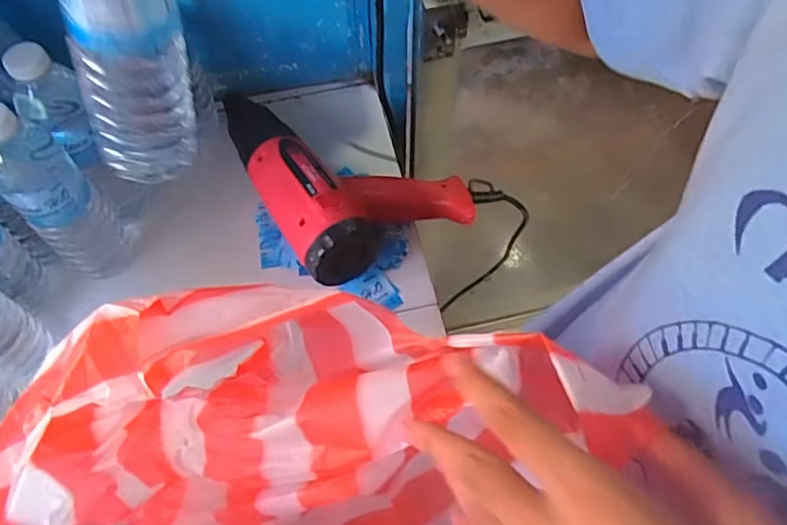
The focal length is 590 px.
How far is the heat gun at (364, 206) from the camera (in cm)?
61.8
